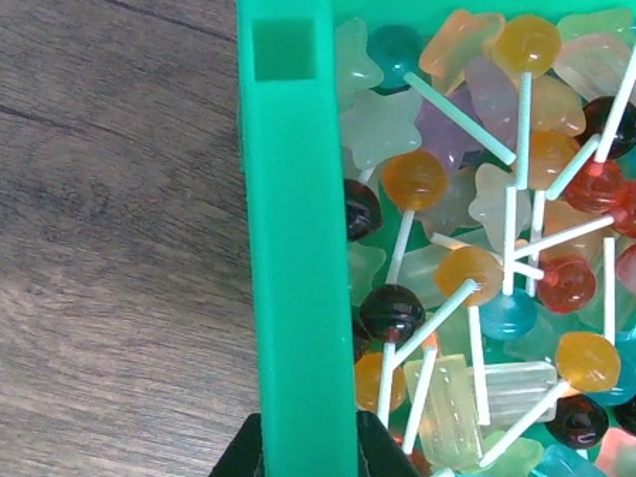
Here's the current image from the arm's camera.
Of the spot at <588, 414> and the green bin at <293, 224>, nearest the camera position is the green bin at <293, 224>.
The range from the camera to the spot at <131, 466> is fourteen centimetres.
Depth comparison of the spot at <197, 102> and the spot at <326, 81>: the farther is the spot at <197, 102>.
The camera's distance to the spot at <419, 68> comes out to thirteen centimetres.
Measured from the camera, the spot at <217, 146> is fourteen centimetres away.
In the real scene, the green bin at <293, 224> and the spot at <588, 414> are separated by eleven centimetres, point to point.
The spot at <34, 170> is at a depth of thirteen centimetres.
